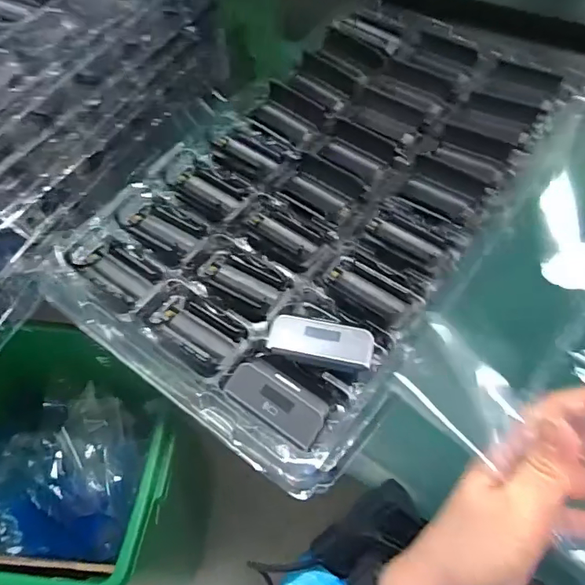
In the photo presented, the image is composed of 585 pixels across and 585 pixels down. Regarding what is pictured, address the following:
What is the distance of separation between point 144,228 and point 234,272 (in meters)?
0.099

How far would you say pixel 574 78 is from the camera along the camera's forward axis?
55.2 centimetres

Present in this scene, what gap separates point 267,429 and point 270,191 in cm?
23.2

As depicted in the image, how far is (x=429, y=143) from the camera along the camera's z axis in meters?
0.503

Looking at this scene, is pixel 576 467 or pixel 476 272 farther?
pixel 476 272

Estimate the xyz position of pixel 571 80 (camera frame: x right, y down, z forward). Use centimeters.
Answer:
(29.9, -22.7, 55.4)

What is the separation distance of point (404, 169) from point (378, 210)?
0.059 m

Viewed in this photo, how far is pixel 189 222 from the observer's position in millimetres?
451

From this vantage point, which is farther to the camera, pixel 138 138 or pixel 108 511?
pixel 108 511

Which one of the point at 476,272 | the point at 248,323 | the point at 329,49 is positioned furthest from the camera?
the point at 329,49

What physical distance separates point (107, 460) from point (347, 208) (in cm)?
57.1

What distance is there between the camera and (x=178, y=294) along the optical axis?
0.408 m

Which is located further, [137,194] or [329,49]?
[329,49]

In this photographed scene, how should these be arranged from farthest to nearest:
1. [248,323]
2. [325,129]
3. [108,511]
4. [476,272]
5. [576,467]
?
[108,511]
[325,129]
[476,272]
[248,323]
[576,467]

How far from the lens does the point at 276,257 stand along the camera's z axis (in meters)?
0.434

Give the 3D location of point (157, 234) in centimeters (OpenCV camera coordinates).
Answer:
(-12.3, -5.3, 44.4)

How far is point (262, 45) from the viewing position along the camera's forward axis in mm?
560

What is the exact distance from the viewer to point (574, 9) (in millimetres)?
1082

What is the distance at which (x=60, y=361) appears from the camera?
2.394 ft

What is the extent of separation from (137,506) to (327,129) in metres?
0.448

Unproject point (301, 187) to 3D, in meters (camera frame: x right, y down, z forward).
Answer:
(0.008, -0.100, 0.473)

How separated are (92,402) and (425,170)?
593 mm

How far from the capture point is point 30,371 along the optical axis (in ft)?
3.136
